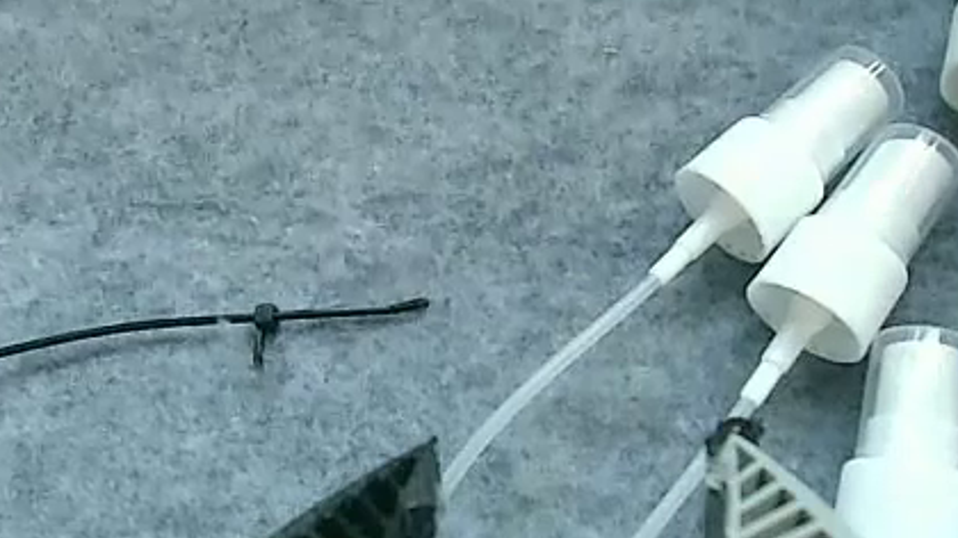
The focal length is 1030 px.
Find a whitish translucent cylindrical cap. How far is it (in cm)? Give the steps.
Location: (906, 176)
Edge pixels: (861, 161), (938, 213)
Size in pixels = √((938 - 861)² + (213 - 161)²) = 93 px
Real size ≈ 1.6 cm
Distance from the camera = focal length × real size / size in pixels = 1030 × 1.6 / 93 = 17.7 cm
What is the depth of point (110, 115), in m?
0.245
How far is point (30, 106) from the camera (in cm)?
25.1
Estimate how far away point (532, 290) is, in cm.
20.8
